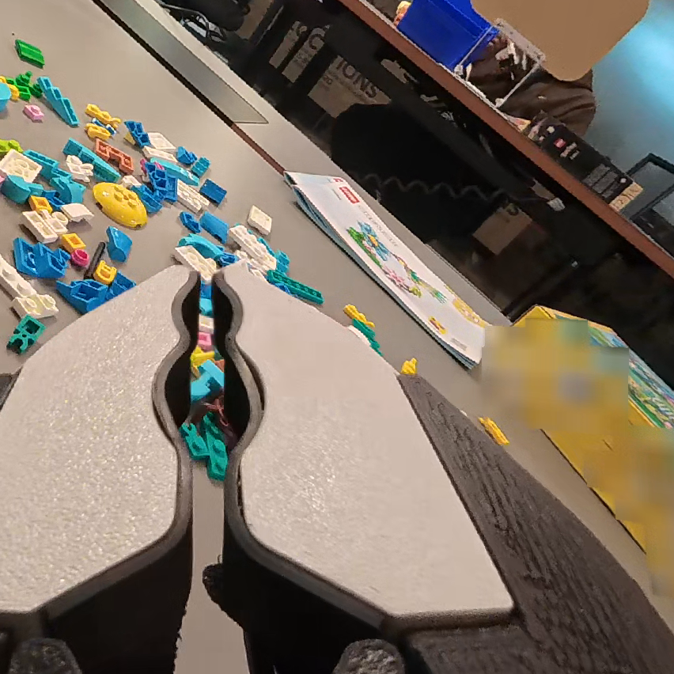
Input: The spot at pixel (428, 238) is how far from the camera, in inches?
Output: I'd estimate 72.4 inches.
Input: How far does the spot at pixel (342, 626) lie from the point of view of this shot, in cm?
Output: Its depth is about 6.8 centimeters.
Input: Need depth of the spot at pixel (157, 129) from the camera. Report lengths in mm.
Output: I'd say 425 millimeters.
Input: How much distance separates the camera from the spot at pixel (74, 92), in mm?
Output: The spot at pixel (74, 92) sits about 370 millimeters away.
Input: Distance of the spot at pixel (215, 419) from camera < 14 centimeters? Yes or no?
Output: no
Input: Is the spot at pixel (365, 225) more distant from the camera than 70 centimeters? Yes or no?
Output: no
